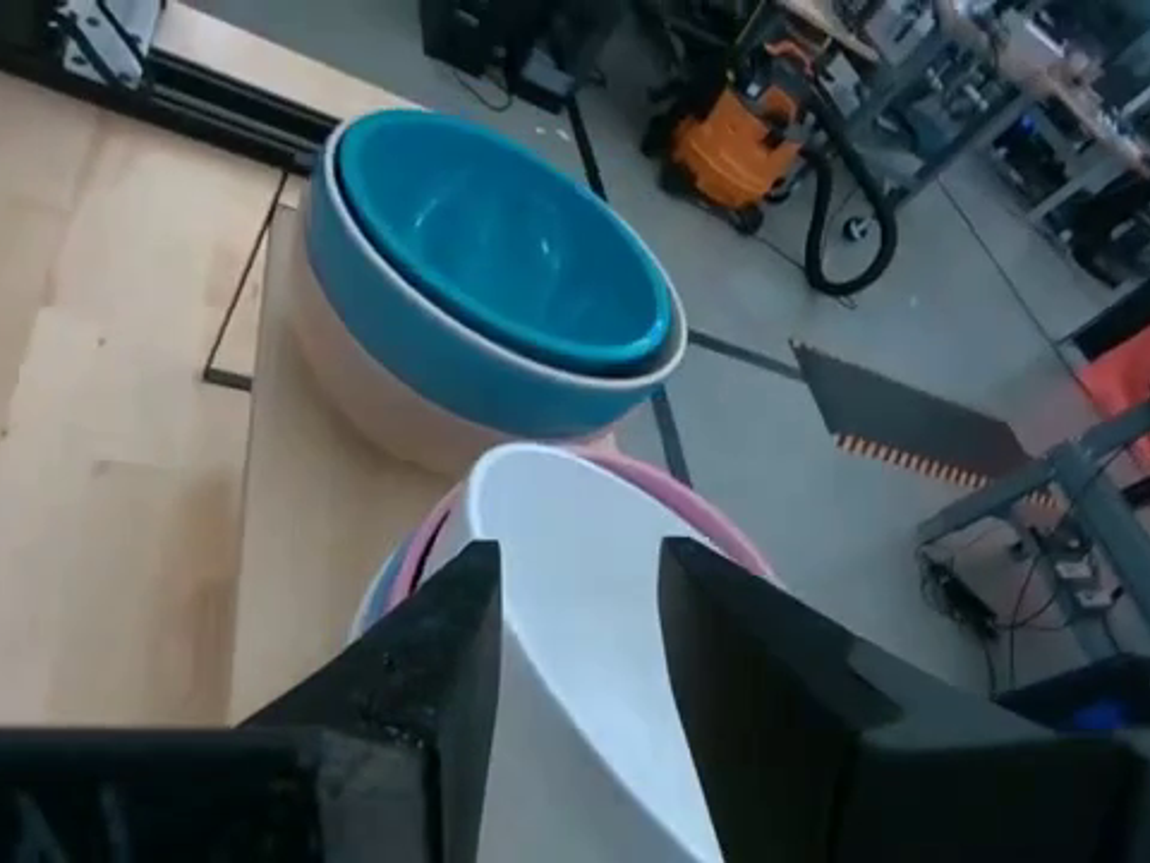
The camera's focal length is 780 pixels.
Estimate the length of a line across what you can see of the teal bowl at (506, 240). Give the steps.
Actual span ≈ 14.9 cm
Edge pixels: (344, 137), (659, 343)
Span in the image = √((659 - 344)² + (343 - 137)²) = 376 px
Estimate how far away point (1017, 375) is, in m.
3.86
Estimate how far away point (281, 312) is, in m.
0.36
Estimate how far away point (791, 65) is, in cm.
286.4
